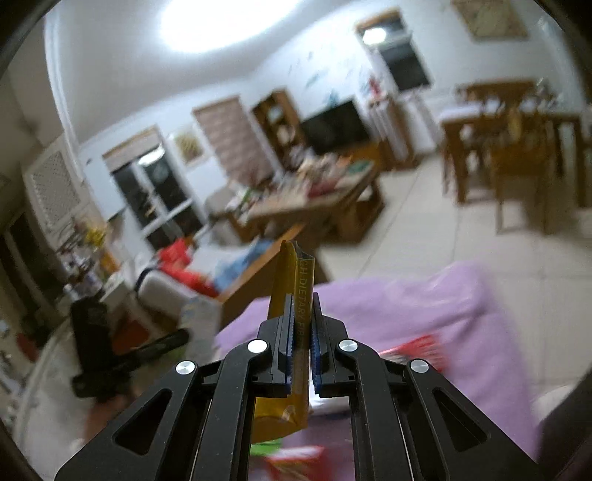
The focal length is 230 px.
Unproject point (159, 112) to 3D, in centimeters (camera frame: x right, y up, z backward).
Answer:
(-227.6, 223.9, -273.7)

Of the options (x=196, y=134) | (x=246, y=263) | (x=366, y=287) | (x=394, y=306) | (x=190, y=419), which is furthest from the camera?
(x=196, y=134)

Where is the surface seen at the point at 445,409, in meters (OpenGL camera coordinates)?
(0.048, -0.053, -0.050)

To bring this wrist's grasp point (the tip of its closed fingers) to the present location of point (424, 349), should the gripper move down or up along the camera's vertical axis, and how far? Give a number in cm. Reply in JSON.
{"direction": "down", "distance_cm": 8.6}

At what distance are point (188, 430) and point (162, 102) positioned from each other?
4.30 metres

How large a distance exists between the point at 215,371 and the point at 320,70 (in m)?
4.15

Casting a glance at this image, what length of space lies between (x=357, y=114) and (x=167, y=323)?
11.038 feet

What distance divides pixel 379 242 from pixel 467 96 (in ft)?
8.05

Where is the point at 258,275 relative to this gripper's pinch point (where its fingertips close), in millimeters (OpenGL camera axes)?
(-176, -79, -851)

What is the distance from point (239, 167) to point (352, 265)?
3.00 meters

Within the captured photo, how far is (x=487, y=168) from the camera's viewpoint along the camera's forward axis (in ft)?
5.53

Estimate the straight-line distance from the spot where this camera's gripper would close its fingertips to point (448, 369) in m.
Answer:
0.21

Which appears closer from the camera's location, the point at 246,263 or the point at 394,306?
the point at 394,306

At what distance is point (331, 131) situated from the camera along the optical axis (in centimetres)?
327.9

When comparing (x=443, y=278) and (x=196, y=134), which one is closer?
(x=443, y=278)

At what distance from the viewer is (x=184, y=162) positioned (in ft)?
10.36

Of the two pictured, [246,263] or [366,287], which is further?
[246,263]

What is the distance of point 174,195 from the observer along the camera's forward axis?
3.11 m

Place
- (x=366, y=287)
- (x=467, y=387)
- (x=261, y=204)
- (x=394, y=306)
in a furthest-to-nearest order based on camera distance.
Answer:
(x=261, y=204) → (x=366, y=287) → (x=394, y=306) → (x=467, y=387)

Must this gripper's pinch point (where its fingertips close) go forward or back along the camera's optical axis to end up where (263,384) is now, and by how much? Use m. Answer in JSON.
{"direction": "back", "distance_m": 0.062}

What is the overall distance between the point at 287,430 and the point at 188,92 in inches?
178.50

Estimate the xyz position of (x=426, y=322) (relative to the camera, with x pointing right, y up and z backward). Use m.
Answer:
(0.169, -0.096, -0.258)

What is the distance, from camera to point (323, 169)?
2286 millimetres

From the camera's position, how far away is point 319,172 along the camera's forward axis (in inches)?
90.98

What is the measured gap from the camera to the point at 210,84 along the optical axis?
10.605ft

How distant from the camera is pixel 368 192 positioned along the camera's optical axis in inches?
95.16

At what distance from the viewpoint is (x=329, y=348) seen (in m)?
0.08
